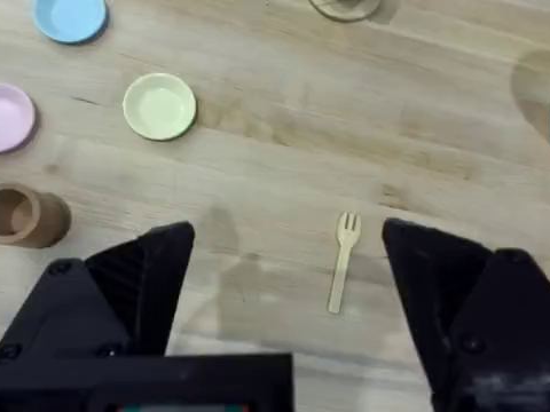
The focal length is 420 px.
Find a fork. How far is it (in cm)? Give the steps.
Position in the image: (343, 275)
Edge pixels: (338, 314), (350, 212)
Apparent size = √((350 - 338)² + (314 - 212)²) = 103 px
Actual size ≈ 11.5 cm
Depth = focal length · actual size / apparent size = 420 · 11.5 / 103 = 46.9 cm
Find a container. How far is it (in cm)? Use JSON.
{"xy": [20, 215], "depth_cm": 42.1}
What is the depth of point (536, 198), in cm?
51.8
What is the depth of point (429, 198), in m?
0.499
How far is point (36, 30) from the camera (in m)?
0.480
